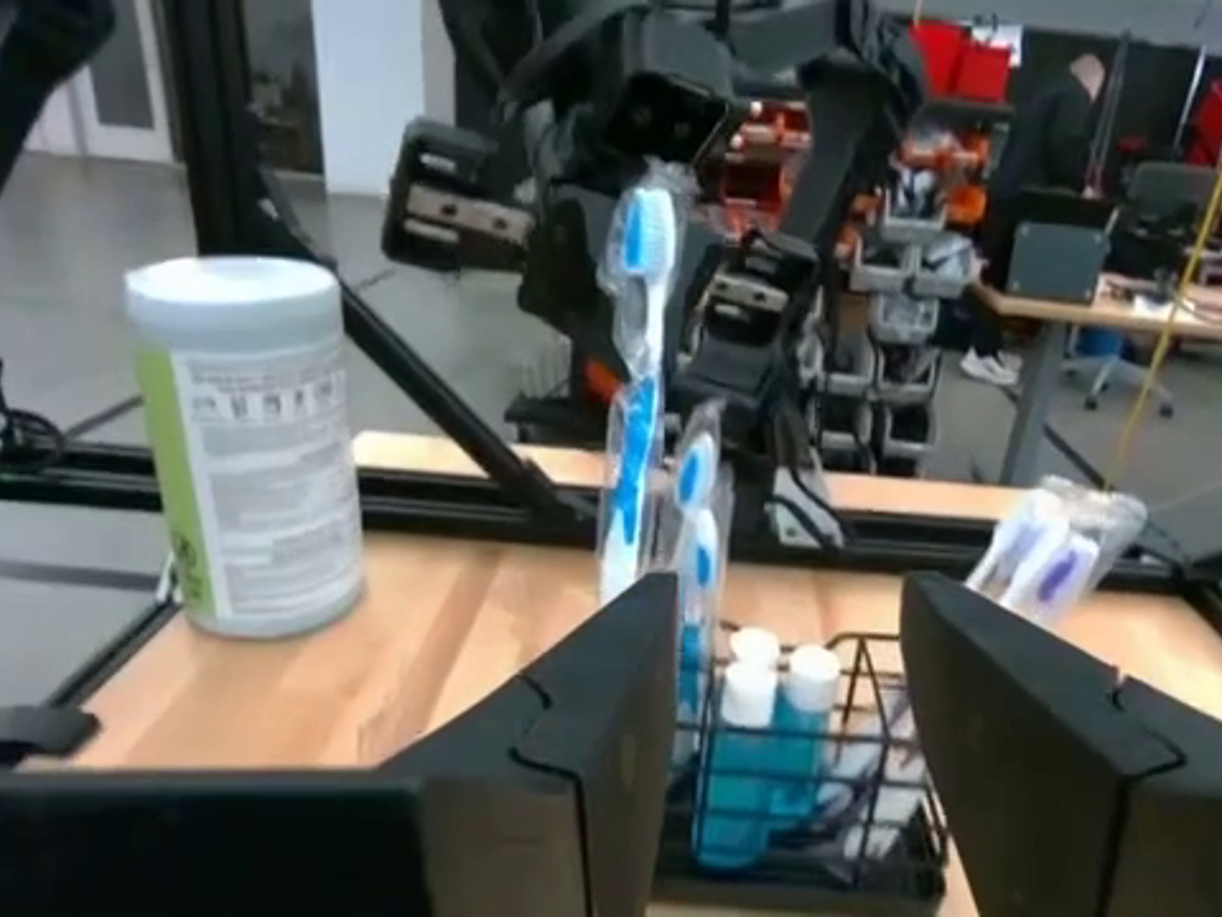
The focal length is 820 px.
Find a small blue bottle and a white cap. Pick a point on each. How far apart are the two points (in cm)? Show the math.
Small blue bottle: at (737, 788), depth ≈ 34.2 cm
White cap: at (747, 678), depth ≈ 35.4 cm
Offset across the image ≈ 4.3 cm
Depth offset = 35.4 - 34.2 = 1.2 cm
Total distance = √(offset across the image² + depth offset²) = √(4.3² + 1.2²) = 4.5 cm
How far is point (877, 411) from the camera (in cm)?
226.9
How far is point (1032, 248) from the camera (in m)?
2.047
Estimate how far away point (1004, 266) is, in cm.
209.5
